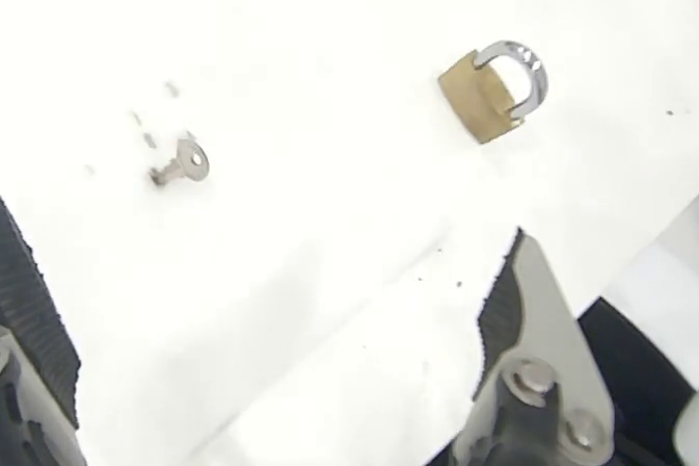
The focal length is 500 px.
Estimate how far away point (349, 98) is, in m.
0.27
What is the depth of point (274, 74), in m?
0.26
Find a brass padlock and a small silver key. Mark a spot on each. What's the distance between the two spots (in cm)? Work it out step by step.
Brass padlock: pixel (475, 89), depth ≈ 25.4 cm
Small silver key: pixel (188, 166), depth ≈ 24.6 cm
Offset across the image ≈ 15.2 cm
Depth offset = 25.4 - 24.6 = 0.8 cm
Straight-line distance = sqrt(offset across the image^2 + depth offset^2) = sqrt(15.2^2 + 0.8^2) = 15.2 cm
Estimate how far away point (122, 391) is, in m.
0.23
